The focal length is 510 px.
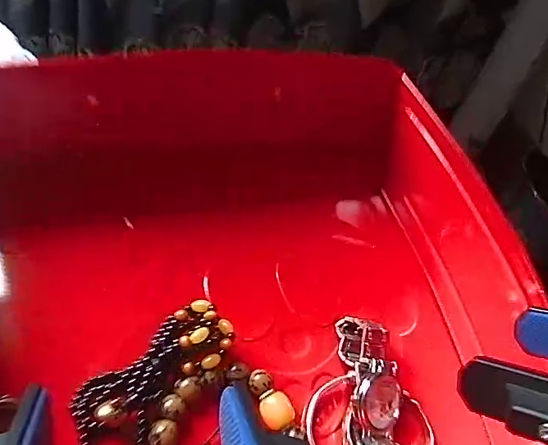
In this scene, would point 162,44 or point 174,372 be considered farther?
point 162,44

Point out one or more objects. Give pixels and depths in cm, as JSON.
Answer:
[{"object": "black beads", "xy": [126, 395], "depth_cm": 18.0}]

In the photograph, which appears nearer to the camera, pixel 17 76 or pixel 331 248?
pixel 17 76

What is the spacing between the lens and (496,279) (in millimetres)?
242

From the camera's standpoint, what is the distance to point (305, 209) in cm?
28.8

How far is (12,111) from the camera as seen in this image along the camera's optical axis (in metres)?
0.212

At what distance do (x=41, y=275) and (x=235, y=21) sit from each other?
31.15 inches

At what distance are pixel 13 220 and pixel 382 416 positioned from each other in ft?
0.653

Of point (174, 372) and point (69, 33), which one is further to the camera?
point (69, 33)

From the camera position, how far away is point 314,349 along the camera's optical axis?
236mm

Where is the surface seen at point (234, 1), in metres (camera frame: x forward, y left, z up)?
(0.844, 0.052, 0.396)

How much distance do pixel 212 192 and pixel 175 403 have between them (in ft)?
0.404

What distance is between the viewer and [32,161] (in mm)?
238

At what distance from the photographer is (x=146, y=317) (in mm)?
217

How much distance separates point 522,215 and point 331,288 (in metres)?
0.876

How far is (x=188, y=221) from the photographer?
0.841 ft

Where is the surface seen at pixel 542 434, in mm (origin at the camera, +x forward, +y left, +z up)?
(120, -81, -55)

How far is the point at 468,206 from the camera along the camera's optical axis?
0.843ft
